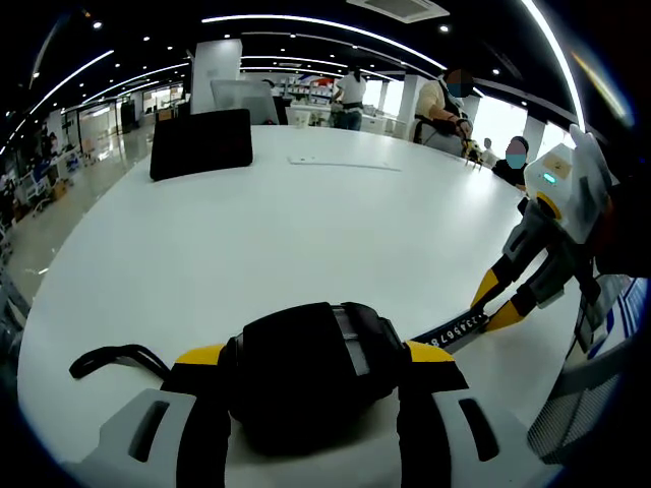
The Euclidean distance from the point at (430,165) to the blade at (453,329) measures 75.0 cm.
The distance from the point at (339,217) to the point at (453,257) is 17.5 cm.
By my estimate, the blade at (453,329) is 15.5 cm from the camera.
